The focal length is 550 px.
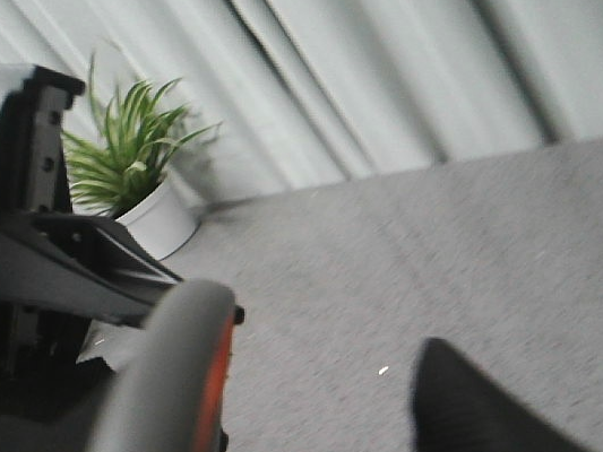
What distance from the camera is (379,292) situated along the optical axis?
628mm

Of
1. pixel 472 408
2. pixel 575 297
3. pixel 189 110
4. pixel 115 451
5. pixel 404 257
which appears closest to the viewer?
pixel 115 451

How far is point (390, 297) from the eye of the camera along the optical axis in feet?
2.00

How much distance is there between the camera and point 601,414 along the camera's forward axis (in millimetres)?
372

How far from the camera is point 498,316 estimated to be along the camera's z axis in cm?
49.3

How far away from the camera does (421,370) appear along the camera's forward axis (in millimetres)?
115

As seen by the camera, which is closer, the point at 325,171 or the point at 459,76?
the point at 459,76

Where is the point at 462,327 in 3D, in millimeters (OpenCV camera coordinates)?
(147, 93, 510)

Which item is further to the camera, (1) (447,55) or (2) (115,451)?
(1) (447,55)

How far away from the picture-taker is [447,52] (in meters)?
0.67

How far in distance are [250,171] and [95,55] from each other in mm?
358

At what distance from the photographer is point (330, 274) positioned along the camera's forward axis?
72.5 cm

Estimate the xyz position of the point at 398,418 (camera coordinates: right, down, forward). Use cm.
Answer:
(8.2, 16.3, 46.9)

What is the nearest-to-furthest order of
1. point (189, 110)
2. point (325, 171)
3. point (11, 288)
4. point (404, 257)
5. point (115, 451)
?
point (115, 451) < point (11, 288) < point (404, 257) < point (325, 171) < point (189, 110)

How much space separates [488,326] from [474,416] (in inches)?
16.62

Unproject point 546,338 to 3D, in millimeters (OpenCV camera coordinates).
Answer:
(195, 90, 446)

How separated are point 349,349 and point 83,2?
771 millimetres

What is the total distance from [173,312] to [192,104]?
0.97 m

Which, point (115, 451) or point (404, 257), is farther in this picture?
point (404, 257)

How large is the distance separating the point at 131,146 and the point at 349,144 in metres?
0.45

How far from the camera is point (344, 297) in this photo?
66.2 centimetres

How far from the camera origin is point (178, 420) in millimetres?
63
